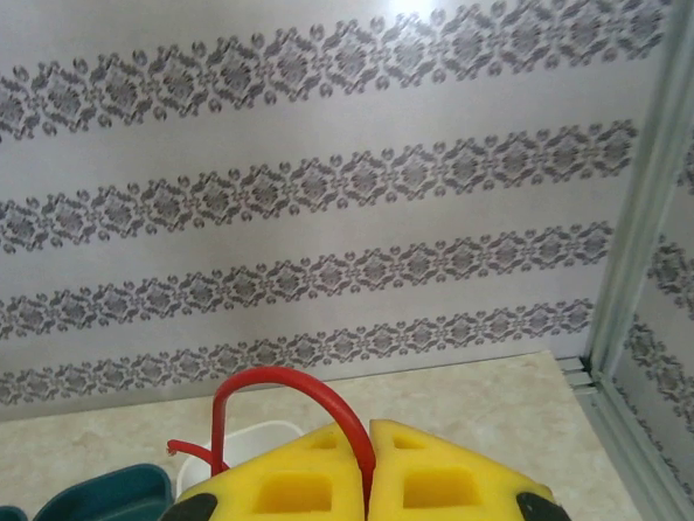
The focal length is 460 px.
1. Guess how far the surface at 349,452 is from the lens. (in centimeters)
7.6 cm
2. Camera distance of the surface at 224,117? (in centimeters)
49.8 cm
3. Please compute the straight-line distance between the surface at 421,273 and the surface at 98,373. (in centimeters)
51.2 cm
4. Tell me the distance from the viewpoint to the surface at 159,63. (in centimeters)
46.5 cm
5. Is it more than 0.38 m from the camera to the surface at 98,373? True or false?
True
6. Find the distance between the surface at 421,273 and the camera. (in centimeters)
62.8 cm
